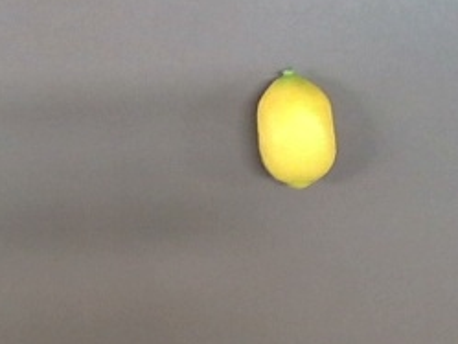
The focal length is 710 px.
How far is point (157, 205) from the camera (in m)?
0.621
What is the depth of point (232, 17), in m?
0.578
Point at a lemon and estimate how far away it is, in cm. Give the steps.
Pixel: (298, 137)
Edges: (297, 74), (297, 186)
Apparent span = 186 − 74 = 112 px
Actual span ≈ 8.6 cm
Depth = focal length × actual span ÷ apparent span = 710 × 8.6 ÷ 112 = 54.5 cm
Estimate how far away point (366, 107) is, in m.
0.576
